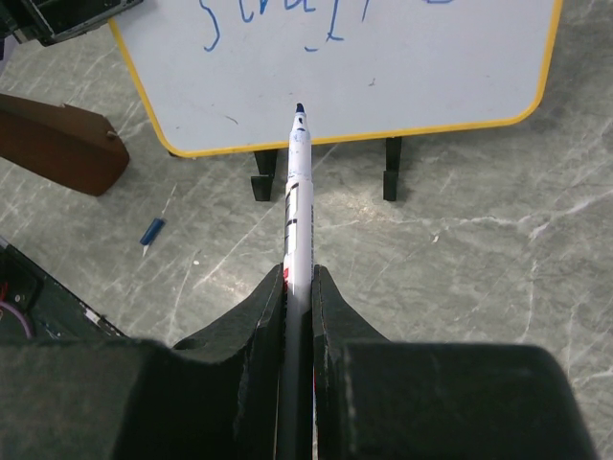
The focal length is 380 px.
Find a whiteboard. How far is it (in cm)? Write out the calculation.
Pixel: (222, 69)
Edges: (133, 78), (545, 78)
Span in pixels = 545 - 133 = 412 px
Physical span ~ 34.2 cm
Depth = focal length * physical span / span in pixels = 380 * 34.2 / 412 = 31.5 cm
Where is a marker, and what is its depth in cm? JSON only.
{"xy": [294, 422], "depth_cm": 10.3}
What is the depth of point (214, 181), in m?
0.488
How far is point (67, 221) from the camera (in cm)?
57.5
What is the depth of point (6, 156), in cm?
44.3
